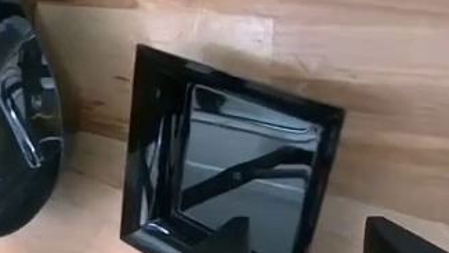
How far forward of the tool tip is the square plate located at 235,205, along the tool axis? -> Only counting the approach direction, the square plate located at 235,205 is forward of the fingertip plane by 0.020 m.
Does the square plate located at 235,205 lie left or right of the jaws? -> The lateral correction needed for the square plate located at 235,205 is to the left.
